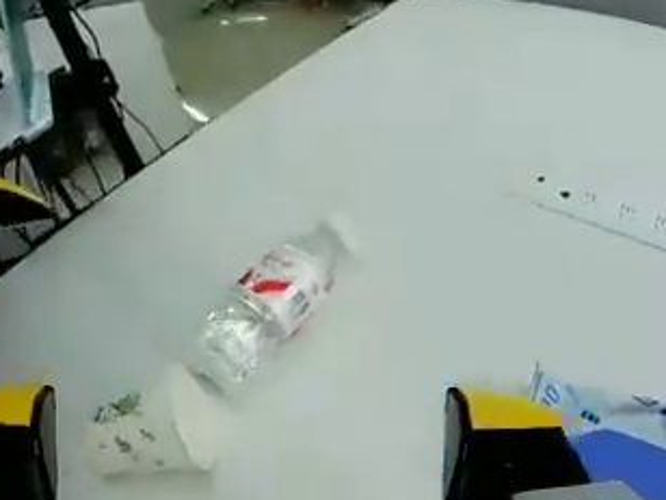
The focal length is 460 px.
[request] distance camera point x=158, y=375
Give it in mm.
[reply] about 359 millimeters
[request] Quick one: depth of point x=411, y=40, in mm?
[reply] about 758 millimeters
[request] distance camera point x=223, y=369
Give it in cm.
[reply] about 34.3 centimeters
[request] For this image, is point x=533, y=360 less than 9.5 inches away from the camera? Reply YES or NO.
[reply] NO
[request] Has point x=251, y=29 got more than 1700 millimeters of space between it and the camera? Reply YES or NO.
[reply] YES
